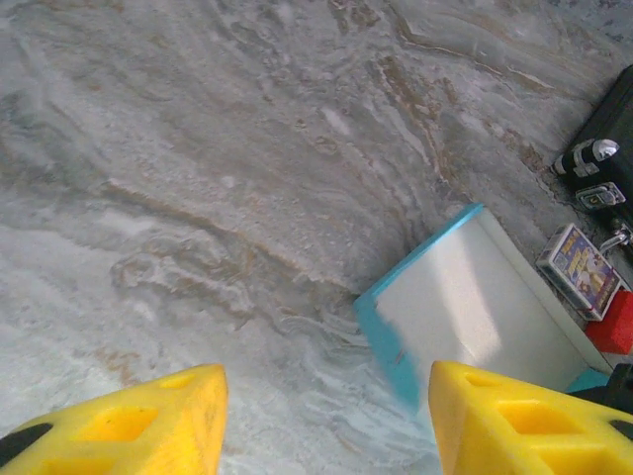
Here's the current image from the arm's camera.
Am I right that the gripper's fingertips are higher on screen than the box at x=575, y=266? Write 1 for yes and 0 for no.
0
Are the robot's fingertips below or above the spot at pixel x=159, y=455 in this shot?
above
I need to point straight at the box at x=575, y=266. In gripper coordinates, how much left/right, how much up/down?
right 25.6 centimetres / down 12.5 centimetres
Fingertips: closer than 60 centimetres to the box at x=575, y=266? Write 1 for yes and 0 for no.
1
